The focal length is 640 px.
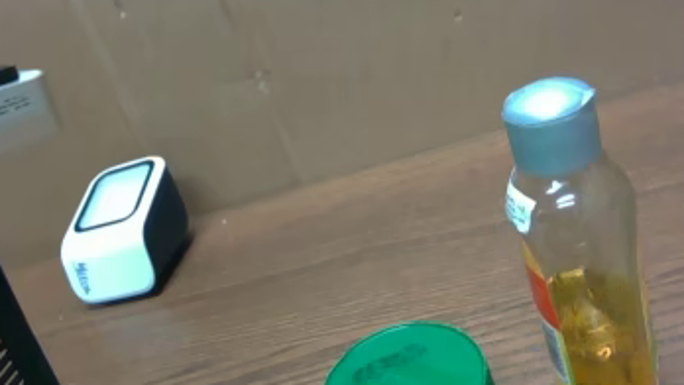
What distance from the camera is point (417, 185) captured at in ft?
1.87

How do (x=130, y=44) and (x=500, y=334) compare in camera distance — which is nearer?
(x=500, y=334)

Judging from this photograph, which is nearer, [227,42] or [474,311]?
[474,311]

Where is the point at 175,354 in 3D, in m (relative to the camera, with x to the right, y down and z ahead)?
(-0.124, 0.120, 0.464)

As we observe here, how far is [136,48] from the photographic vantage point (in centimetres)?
61.1

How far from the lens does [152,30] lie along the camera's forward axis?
601mm

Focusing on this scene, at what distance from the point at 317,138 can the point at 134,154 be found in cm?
19.9

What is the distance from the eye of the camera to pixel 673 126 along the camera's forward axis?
510 millimetres

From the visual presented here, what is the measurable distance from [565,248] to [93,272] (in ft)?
1.43

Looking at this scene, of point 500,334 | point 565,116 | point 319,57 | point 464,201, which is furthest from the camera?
point 319,57

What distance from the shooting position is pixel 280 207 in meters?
0.63

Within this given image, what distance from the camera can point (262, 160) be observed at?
65.0 centimetres

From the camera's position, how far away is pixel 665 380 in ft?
1.02

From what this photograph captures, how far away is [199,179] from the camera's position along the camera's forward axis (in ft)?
2.19

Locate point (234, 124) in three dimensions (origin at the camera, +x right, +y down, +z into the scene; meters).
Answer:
(-0.108, -0.068, 0.636)

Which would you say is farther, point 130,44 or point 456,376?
point 130,44

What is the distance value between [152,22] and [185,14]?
0.04m

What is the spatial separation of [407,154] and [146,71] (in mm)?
270

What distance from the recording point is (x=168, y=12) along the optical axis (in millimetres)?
591

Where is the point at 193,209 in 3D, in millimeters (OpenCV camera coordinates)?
(-162, 18, 685)

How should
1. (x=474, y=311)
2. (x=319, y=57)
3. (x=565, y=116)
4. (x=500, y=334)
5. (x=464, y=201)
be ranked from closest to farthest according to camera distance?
(x=565, y=116), (x=500, y=334), (x=474, y=311), (x=464, y=201), (x=319, y=57)

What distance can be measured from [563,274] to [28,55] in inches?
22.84

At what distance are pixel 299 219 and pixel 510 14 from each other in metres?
0.26
